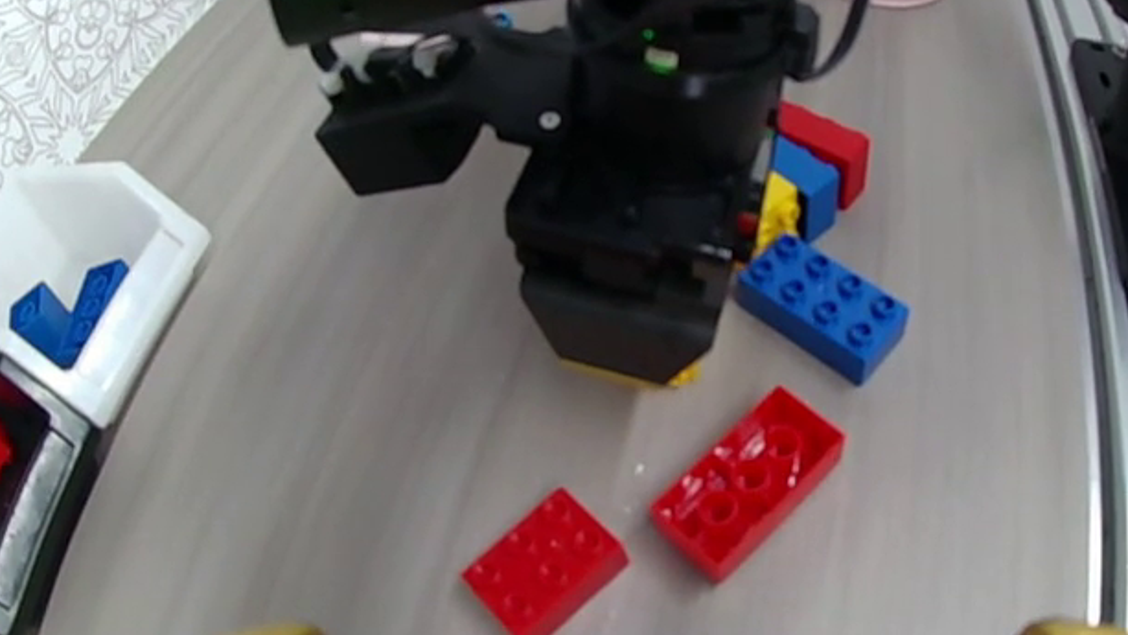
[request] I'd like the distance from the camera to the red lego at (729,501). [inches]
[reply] 10 in.
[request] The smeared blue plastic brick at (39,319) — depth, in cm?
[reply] 31 cm.
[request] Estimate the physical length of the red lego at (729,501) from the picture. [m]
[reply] 0.07 m.
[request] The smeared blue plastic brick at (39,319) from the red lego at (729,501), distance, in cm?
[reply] 37 cm.
